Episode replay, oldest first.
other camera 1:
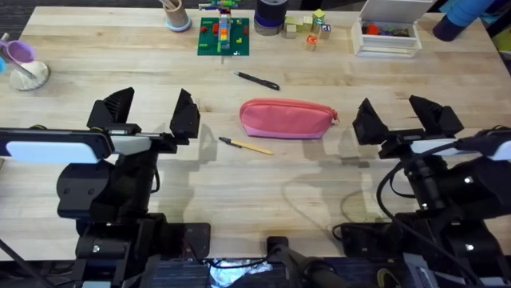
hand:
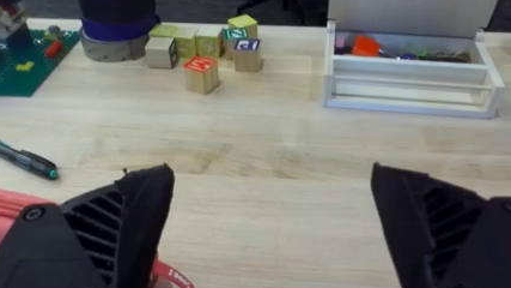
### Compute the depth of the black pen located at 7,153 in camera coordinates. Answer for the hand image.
42.5 centimetres

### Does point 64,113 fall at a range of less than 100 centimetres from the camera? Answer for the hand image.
Yep

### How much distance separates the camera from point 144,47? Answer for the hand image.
57.2 centimetres

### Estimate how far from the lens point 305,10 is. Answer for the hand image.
270.2 centimetres

